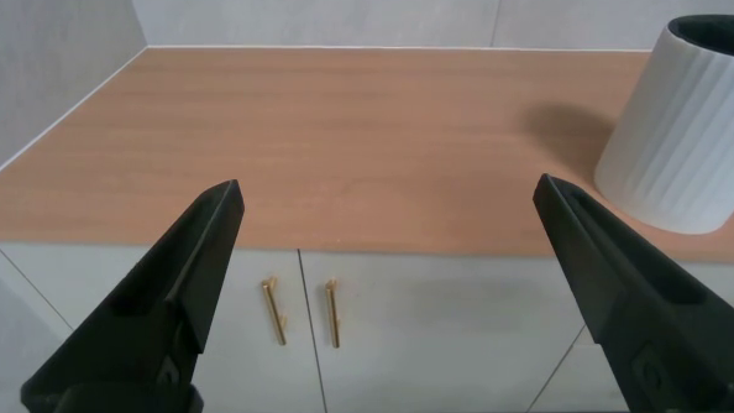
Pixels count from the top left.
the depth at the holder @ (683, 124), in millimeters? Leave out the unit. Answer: 404
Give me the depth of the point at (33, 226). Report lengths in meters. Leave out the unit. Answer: 0.458
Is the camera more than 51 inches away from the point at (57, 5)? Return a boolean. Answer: False
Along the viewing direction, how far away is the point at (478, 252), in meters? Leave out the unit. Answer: 0.441
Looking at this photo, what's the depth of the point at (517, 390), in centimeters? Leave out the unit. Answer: 77.3
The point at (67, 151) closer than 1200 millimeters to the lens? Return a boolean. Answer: True
